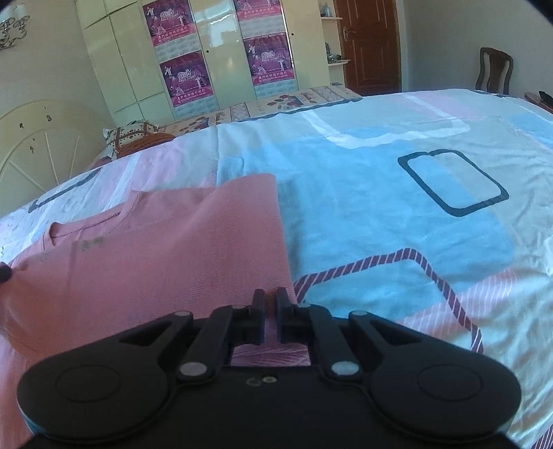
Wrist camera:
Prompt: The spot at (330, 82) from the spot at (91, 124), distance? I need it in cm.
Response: 228.5 cm.

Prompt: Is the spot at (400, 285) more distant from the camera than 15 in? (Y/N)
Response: N.

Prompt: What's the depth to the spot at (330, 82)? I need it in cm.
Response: 227.6 cm.

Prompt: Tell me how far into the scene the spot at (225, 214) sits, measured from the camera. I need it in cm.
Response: 20.0 cm.

